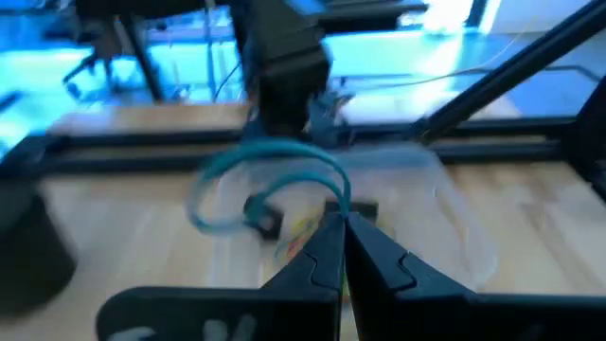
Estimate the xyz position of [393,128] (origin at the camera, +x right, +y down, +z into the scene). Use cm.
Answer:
(11.9, -6.2, 41.6)

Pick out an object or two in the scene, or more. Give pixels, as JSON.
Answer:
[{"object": "blue band", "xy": [270, 175]}]

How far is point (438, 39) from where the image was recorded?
2.660 metres

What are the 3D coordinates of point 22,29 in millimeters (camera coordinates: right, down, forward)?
(-2522, -1282, 2709)

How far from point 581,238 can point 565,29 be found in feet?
0.663

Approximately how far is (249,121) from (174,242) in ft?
0.618

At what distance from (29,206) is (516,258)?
1.410ft

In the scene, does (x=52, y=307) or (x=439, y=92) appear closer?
(x=52, y=307)

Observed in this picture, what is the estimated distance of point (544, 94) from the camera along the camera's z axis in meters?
1.936

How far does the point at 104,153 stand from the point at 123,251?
0.168 metres

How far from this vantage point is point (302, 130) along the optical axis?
36.1 centimetres

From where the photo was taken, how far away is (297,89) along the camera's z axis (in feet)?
1.006

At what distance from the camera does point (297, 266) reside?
0.219 feet

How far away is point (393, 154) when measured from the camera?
0.337 metres

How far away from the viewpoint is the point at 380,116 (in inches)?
18.11

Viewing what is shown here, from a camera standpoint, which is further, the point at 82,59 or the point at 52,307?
the point at 82,59

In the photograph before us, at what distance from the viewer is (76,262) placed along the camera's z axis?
0.308 m

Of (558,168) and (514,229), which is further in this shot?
(558,168)
